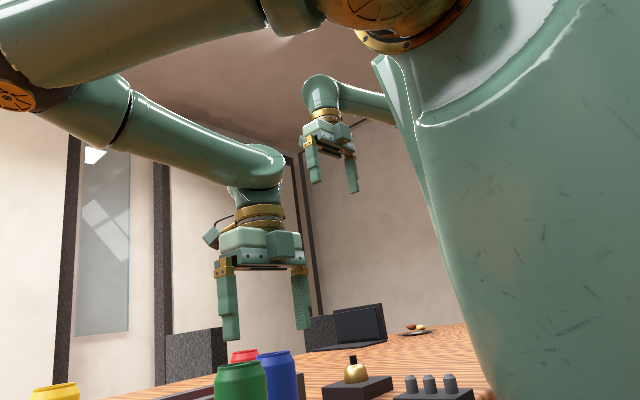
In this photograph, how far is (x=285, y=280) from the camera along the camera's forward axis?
224.86 inches

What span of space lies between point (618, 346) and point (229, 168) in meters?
0.413

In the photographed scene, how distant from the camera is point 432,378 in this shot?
0.626 m

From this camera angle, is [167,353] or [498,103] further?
[167,353]

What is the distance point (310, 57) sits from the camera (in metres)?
4.714

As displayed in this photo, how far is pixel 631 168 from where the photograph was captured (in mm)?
200

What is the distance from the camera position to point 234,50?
441.7cm

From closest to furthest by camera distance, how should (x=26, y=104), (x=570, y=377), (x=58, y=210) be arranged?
(x=570, y=377)
(x=26, y=104)
(x=58, y=210)

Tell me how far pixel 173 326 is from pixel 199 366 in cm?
245.0

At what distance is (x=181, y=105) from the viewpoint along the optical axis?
530.1cm

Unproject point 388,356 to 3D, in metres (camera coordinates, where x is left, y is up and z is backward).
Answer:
(-0.262, -0.598, -1.475)

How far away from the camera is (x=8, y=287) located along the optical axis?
3.296m

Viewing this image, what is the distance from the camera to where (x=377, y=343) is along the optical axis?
7.051 ft

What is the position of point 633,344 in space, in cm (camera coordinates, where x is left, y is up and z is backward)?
(-16.7, -7.7, -20.6)

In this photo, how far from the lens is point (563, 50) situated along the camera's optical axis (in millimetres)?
218

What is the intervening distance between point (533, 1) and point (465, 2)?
0.151ft

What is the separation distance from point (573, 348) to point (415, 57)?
22.2 centimetres

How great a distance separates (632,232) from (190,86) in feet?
17.311

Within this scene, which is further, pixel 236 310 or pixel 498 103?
pixel 236 310

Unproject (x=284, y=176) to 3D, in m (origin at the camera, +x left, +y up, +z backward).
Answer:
(0.588, 0.389, -6.396)

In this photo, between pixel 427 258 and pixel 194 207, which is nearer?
pixel 194 207

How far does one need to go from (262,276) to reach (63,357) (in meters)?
2.476

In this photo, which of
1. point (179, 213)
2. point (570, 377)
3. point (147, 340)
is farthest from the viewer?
point (179, 213)
